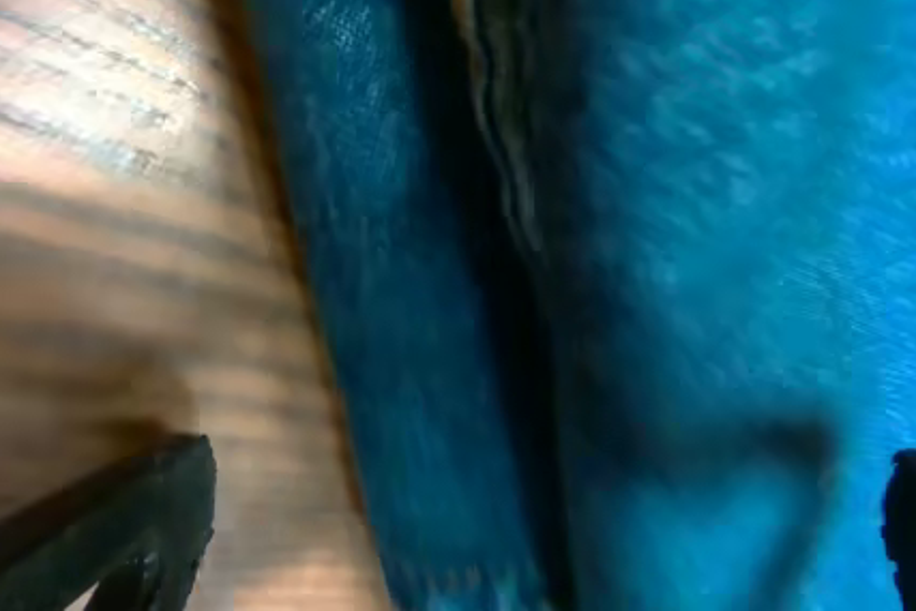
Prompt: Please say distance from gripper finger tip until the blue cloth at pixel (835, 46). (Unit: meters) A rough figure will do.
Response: 0.07 meters

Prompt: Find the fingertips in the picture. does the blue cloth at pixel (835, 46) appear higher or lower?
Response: higher

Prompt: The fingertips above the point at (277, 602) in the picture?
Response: yes

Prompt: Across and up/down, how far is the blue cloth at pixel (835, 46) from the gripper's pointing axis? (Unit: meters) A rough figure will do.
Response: 0.03 meters right, 0.06 meters up

